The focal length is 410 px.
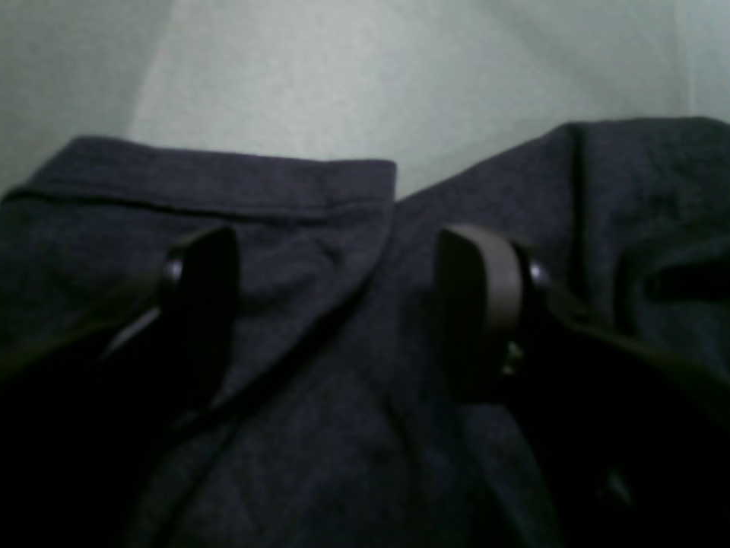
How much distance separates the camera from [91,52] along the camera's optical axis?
14.2 cm

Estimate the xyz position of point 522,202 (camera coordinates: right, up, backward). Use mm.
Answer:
(56, 26, -152)

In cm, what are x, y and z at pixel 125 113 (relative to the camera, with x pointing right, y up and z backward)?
(-8.4, 5.6, -14.0)

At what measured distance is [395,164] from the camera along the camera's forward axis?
0.149 metres

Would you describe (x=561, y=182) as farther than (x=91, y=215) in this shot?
Yes

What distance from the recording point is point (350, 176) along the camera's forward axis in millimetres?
143

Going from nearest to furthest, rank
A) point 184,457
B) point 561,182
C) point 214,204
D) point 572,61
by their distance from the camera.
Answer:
point 184,457 → point 214,204 → point 561,182 → point 572,61

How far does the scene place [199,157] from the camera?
0.458ft

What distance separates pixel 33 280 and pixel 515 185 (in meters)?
0.155

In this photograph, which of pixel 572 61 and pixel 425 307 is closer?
pixel 425 307

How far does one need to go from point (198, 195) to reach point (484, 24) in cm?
15.4

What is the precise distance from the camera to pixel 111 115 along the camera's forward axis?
0.138 meters

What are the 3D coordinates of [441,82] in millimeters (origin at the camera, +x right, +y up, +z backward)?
(32, 81, -178)

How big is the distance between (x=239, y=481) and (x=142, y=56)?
0.485ft

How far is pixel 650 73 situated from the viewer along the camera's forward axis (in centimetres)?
21.3

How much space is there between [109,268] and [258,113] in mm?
79

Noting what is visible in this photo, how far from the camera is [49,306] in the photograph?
0.105 metres

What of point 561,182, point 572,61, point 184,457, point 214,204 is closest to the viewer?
point 184,457

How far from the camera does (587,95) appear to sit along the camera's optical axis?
19.9cm

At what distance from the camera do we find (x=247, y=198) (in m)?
0.131

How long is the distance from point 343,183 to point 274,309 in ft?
0.164

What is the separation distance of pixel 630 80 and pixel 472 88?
0.089 m
